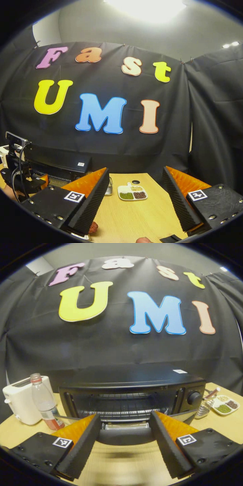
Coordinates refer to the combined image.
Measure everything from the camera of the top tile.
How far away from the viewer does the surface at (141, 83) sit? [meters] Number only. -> 0.793
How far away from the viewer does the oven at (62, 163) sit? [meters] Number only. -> 0.405
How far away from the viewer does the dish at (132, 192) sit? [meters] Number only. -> 0.438
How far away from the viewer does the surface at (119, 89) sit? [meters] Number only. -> 0.758
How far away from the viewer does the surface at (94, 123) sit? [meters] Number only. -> 0.720
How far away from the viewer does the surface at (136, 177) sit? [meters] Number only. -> 0.646
